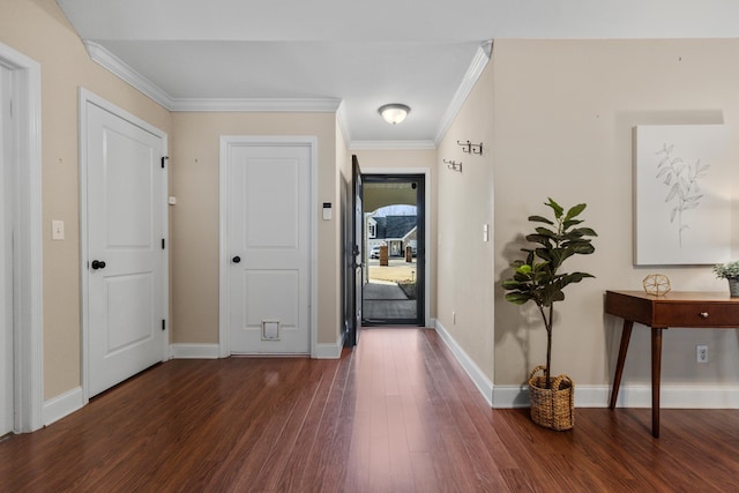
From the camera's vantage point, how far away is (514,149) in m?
2.46

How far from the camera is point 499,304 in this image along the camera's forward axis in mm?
2459

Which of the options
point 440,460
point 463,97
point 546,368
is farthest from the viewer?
point 463,97

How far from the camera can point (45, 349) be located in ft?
7.24

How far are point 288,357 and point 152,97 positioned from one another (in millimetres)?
2593

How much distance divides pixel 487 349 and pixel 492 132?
57.6 inches

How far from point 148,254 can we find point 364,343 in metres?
2.29

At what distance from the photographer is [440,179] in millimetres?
4664

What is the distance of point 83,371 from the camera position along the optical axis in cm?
247

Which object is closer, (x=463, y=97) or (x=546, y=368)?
(x=546, y=368)

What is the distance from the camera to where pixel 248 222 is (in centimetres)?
357

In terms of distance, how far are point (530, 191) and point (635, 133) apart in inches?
29.9

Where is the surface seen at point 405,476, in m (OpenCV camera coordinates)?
(0.17, 1.05, 1.72)

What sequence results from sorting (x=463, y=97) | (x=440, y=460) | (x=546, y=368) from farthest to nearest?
(x=463, y=97) > (x=546, y=368) > (x=440, y=460)

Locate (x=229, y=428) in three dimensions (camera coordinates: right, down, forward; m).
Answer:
(-0.81, 1.05, 2.16)

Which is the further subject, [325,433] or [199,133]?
[199,133]

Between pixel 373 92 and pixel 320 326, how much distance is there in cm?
219

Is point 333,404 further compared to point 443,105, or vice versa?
point 443,105

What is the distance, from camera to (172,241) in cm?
353

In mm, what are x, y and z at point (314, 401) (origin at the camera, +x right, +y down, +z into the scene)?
(-372, 1050, 2551)

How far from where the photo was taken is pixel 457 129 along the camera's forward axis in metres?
3.56

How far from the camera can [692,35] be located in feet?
7.89

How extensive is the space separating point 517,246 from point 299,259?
1.99 metres
